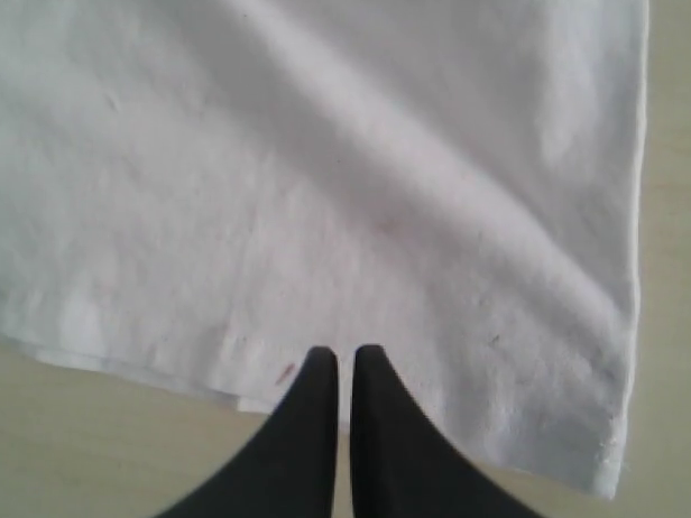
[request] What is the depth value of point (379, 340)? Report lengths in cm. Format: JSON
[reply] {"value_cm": 18.8}
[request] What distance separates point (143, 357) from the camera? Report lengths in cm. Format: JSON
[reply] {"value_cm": 21.2}
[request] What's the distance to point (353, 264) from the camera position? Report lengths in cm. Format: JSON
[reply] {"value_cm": 18.8}
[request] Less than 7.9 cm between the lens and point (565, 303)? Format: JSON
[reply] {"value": false}
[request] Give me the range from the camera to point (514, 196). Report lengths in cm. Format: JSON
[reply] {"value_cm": 17.3}
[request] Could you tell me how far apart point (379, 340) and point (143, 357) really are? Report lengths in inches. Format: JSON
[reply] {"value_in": 3.6}
